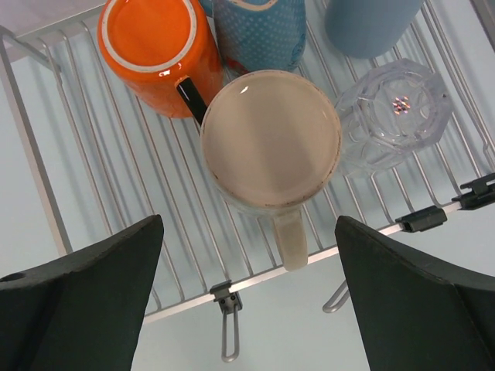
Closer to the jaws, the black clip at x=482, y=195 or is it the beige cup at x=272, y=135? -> The beige cup
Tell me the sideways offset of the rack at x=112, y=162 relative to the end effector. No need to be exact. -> Left by 16 cm
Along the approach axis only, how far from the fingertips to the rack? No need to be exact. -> 16 cm
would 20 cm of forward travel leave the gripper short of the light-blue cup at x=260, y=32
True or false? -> False
